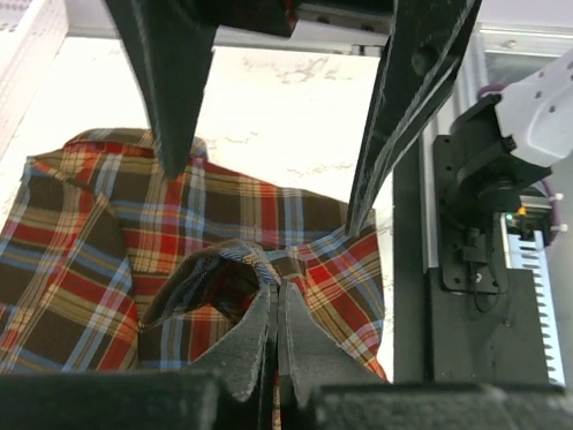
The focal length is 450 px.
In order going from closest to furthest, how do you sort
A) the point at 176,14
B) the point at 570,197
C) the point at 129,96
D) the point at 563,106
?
1. the point at 176,14
2. the point at 563,106
3. the point at 570,197
4. the point at 129,96

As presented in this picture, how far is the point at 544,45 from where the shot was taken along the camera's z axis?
2.088 feet

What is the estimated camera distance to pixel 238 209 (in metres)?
0.511

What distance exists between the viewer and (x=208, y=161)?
53.1cm

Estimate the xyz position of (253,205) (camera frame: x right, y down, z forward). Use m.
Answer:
(-0.038, -0.010, 0.513)

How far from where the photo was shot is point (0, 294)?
1.502 ft

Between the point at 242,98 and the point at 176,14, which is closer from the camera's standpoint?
the point at 176,14

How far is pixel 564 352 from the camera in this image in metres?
0.447

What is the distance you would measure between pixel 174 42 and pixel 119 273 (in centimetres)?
32.6

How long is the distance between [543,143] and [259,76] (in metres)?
0.374

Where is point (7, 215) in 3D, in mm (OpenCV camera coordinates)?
(-321, 0, 513)

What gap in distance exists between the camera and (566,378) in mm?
435

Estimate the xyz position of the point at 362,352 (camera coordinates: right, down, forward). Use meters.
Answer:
(0.074, 0.134, 0.435)

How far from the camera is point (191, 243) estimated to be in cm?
49.3

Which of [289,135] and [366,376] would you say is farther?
[289,135]

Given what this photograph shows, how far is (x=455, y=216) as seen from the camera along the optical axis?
49.2 cm

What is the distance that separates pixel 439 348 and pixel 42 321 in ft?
1.279

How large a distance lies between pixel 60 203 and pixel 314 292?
306 millimetres

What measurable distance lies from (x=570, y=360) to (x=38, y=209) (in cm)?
59.1

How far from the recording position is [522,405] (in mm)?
31

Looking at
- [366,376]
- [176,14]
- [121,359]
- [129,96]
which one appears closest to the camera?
[366,376]

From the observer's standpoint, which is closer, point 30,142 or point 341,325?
point 341,325

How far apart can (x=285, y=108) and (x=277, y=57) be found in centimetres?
9.2
